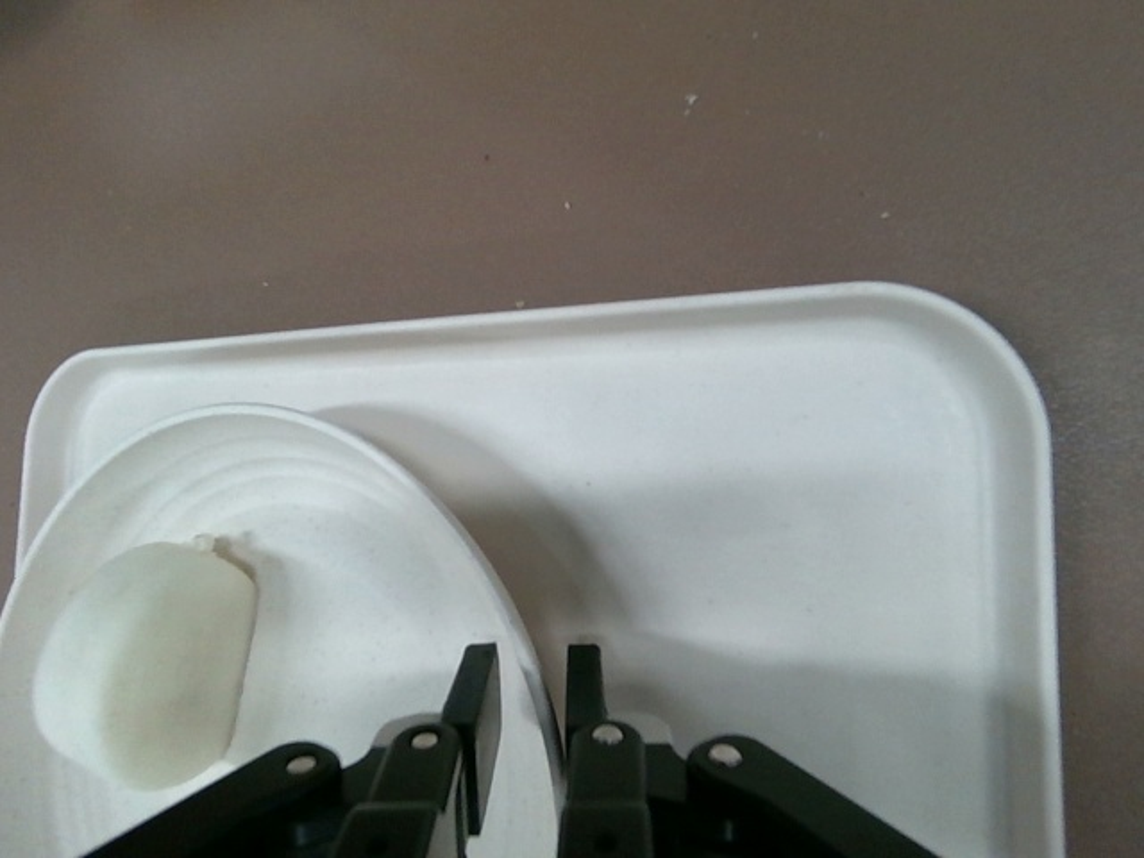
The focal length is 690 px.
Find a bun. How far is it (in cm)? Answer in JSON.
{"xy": [143, 665], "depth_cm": 15.9}
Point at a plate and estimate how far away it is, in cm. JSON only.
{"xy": [340, 537], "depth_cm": 18.5}
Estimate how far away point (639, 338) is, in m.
0.169
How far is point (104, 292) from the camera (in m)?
0.251
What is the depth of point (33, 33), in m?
0.280
